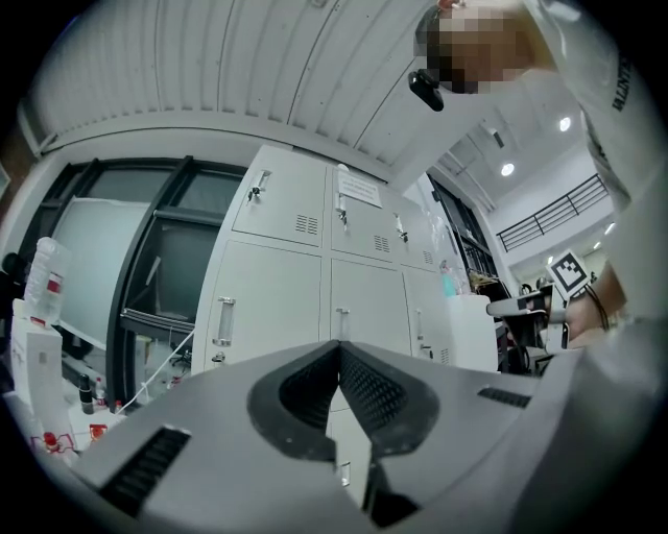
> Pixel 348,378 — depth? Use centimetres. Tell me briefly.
Seen from the camera, pixel 348,378 lies at a depth of 9.3 cm.
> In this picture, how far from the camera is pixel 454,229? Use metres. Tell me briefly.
Measured from the camera, pixel 454,229 is 2.665 m away.
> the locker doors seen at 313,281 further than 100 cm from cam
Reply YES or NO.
NO
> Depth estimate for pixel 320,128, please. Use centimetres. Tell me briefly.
From the viewpoint of this photo, pixel 320,128 is 125.6 cm away.
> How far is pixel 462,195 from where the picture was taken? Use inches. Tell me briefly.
In camera coordinates, pixel 462,195 has a depth of 154.8 in.
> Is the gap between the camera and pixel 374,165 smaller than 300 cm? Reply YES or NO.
YES
